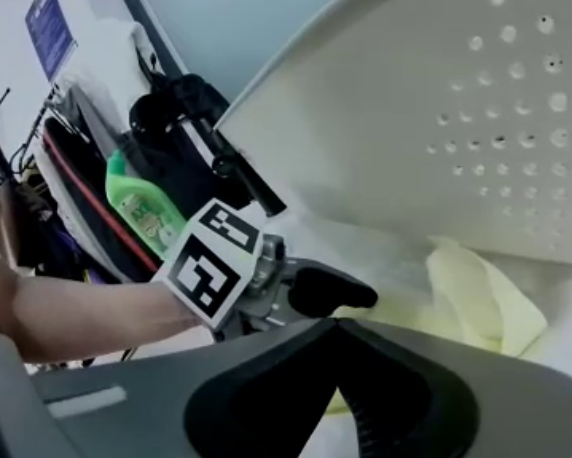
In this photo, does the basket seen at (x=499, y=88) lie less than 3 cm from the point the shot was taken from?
Nope.

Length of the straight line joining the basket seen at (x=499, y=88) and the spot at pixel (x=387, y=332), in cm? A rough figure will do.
Approximately 10 cm.

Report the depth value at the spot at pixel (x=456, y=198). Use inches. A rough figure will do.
Approximately 4 in.

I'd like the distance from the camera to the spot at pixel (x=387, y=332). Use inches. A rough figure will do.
Approximately 4 in.

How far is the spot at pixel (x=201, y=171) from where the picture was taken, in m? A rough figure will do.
Approximately 0.63 m.

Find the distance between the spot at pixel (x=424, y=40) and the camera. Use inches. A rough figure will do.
Approximately 2 in.

